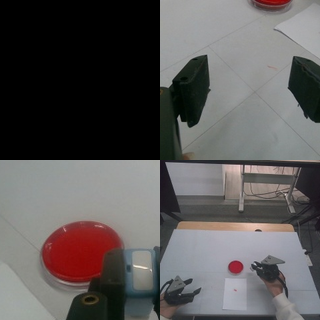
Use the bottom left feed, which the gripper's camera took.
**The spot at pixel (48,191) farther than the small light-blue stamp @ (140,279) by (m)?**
0.223

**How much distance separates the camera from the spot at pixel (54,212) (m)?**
0.274

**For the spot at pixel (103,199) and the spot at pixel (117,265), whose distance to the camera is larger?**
spot at pixel (103,199)

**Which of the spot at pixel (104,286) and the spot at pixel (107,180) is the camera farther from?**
spot at pixel (107,180)

